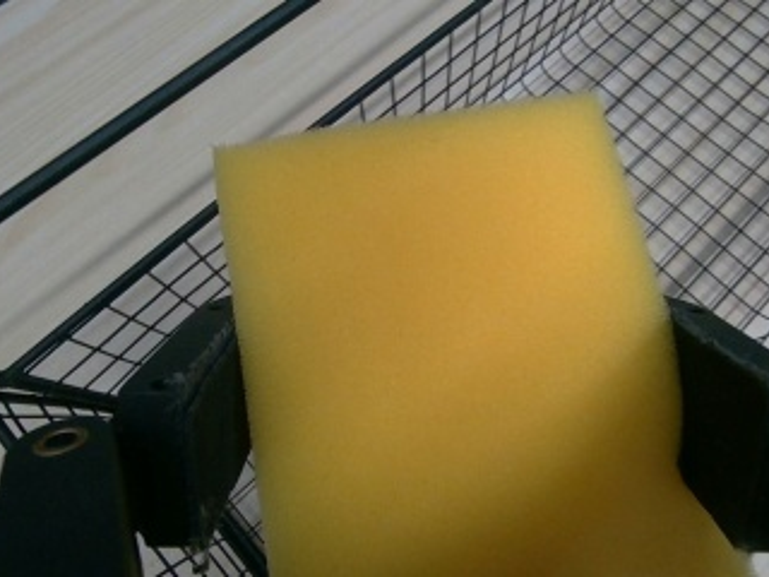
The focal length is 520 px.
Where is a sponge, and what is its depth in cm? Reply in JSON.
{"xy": [455, 342], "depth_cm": 7.8}
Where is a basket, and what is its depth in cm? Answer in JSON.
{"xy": [753, 90], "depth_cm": 24.2}
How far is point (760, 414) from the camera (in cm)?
6.6
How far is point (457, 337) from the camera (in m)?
0.08
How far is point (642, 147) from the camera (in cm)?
23.3
